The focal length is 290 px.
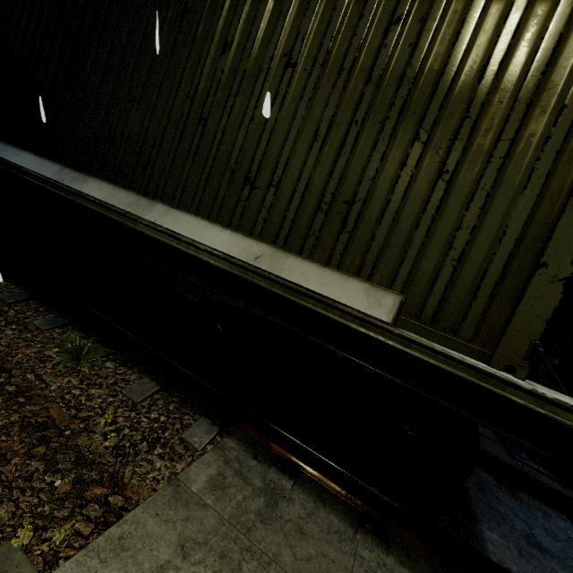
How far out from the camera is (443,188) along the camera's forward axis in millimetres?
2213

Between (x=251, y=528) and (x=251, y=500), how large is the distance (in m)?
0.20

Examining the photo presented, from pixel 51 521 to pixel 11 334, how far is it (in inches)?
90.7

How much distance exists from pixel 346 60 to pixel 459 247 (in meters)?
1.92

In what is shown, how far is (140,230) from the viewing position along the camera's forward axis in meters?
3.12

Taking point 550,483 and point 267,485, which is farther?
point 550,483

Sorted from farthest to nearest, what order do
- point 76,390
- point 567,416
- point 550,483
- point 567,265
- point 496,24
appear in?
1. point 550,483
2. point 76,390
3. point 496,24
4. point 567,265
5. point 567,416

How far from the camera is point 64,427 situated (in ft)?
7.18

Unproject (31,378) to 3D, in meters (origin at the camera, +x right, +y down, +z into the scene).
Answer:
(-2.26, 0.82, 2.55)

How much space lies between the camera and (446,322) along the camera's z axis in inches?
86.5

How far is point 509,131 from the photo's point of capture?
6.77ft

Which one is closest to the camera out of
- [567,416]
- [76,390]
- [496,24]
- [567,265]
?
[567,416]

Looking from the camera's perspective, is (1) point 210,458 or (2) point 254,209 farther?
(2) point 254,209

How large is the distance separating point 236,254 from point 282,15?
7.86 ft

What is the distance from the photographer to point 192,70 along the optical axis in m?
3.26

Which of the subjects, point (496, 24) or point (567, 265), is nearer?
point (567, 265)

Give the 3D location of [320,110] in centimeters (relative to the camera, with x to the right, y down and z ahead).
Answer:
(32, -163, 265)

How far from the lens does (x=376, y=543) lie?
205 centimetres

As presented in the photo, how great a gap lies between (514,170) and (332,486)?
2.82m

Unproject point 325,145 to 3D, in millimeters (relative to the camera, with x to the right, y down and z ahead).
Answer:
(354, -1283, 2607)

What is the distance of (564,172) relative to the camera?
6.45 ft

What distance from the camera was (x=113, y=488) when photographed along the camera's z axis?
6.19 ft

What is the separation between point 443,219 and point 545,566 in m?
3.13
